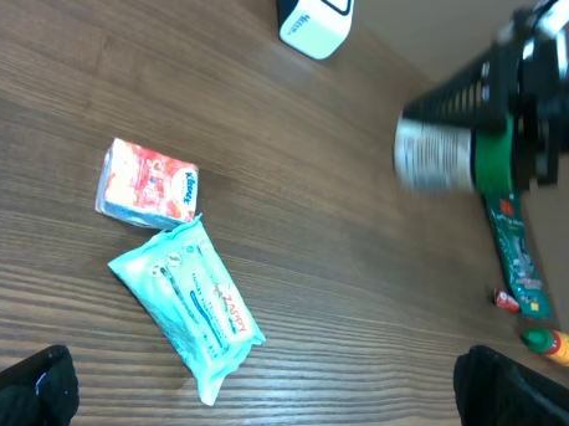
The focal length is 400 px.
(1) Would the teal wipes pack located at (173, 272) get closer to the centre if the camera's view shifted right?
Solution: no
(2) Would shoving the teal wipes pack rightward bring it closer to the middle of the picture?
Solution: yes
